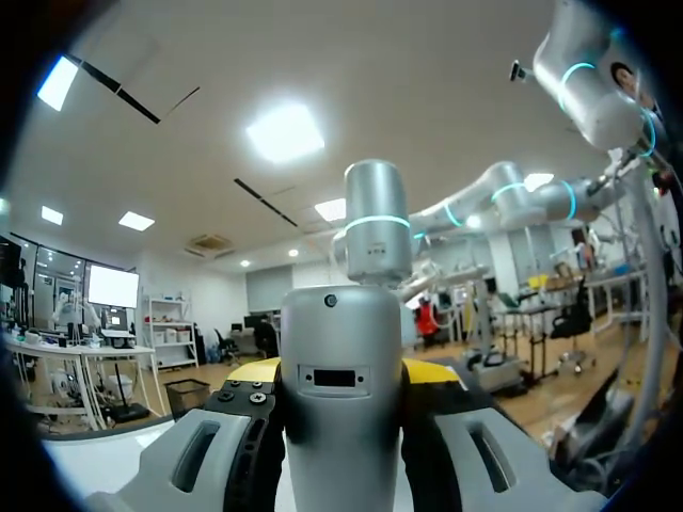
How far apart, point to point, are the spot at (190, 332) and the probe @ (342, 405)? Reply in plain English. Measured point to point, the spot at (190, 332) and the probe @ (342, 405) are 17.8 feet apart.
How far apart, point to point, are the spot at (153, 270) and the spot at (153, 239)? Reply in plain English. Measured point to point, the spot at (153, 270) and the spot at (153, 239) are 2.4 feet apart.
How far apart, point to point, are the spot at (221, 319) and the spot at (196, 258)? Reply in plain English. Measured point to point, the spot at (221, 319) and the spot at (196, 258) are 5.4 feet apart.
